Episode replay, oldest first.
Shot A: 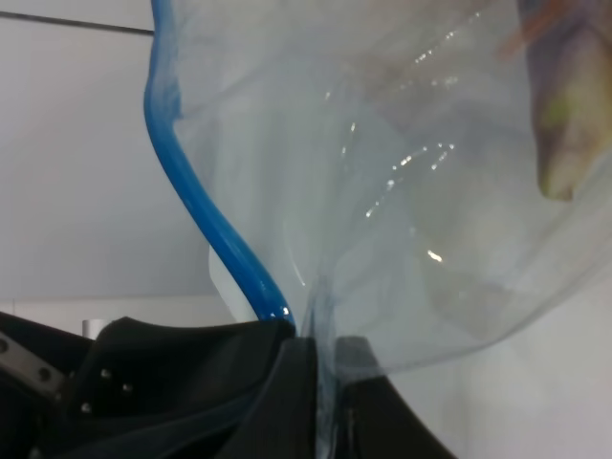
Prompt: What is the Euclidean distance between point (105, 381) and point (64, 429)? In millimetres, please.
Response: Somewhere around 16 mm.

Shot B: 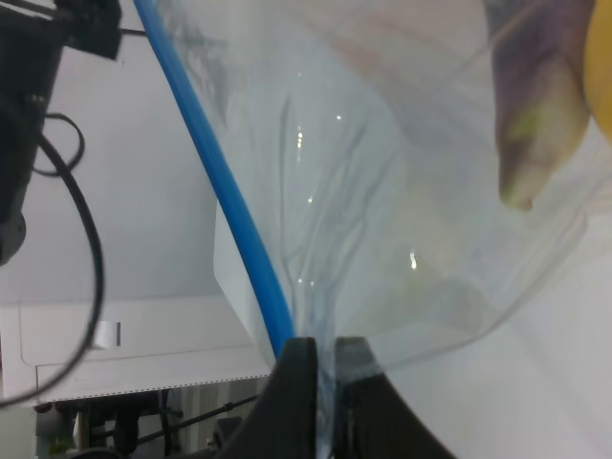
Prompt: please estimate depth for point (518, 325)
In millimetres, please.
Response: I'd estimate 304 mm.

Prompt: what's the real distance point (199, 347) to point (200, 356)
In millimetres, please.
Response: ~15 mm

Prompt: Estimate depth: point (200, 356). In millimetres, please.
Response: 994 mm from the camera.

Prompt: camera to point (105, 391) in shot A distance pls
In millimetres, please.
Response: About 107 mm.

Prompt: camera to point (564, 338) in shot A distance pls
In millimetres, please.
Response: It's roughly 269 mm from the lens.

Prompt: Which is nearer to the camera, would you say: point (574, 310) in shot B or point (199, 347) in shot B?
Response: Point (574, 310) in shot B is nearer.

